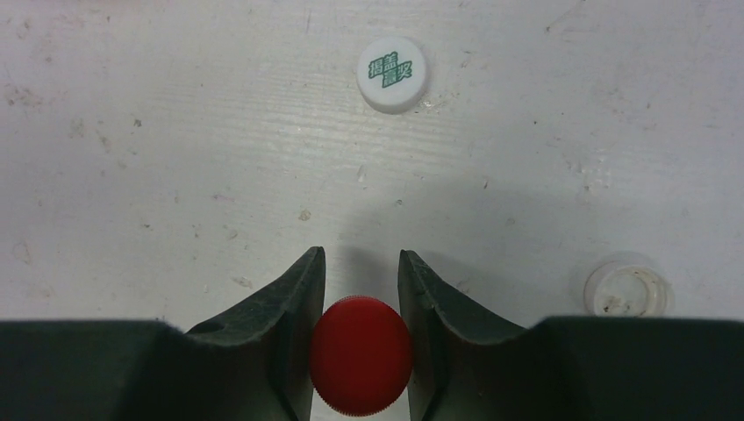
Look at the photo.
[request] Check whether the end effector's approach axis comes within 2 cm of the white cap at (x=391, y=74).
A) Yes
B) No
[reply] B)
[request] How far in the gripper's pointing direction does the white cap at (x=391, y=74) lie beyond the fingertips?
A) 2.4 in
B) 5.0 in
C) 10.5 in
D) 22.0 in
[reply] A)
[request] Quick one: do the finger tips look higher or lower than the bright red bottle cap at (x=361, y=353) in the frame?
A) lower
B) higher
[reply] B)
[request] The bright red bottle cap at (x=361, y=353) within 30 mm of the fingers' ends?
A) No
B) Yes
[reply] A)
